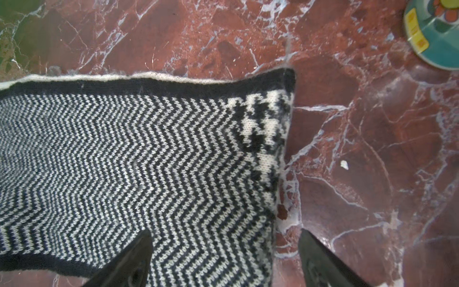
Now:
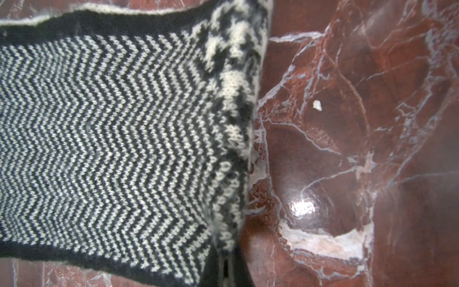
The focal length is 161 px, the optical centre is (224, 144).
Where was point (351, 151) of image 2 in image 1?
[377, 208]
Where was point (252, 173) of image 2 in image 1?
[286, 218]
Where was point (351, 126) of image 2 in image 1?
[375, 185]
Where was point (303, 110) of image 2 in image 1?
[332, 168]
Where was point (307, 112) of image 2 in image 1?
[335, 169]
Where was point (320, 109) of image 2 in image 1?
[347, 168]
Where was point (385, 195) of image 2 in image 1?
[412, 252]
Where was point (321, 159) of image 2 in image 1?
[349, 213]
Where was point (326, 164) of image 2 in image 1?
[354, 217]
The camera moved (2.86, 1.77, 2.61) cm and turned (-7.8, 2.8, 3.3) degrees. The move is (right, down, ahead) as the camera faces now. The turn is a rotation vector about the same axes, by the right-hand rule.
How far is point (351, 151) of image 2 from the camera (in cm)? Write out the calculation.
Match in image 1: (377, 208)
Lens distortion: small, but non-square pixels can throw off triangulation
Estimated depth ~ 11.3 cm
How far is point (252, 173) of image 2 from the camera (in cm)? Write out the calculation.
Match in image 1: (286, 218)
Lens distortion: small, but non-square pixels can throw off triangulation
Estimated depth ~ 12.6 cm
